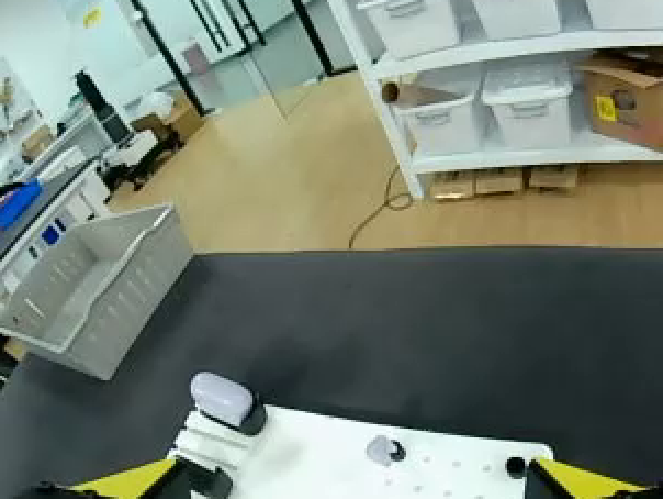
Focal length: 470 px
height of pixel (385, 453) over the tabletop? About 0.016 m.
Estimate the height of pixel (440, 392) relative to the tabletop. About 0.000 m.
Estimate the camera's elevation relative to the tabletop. About 0.272 m.
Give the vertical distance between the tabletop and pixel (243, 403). About 0.048 m.
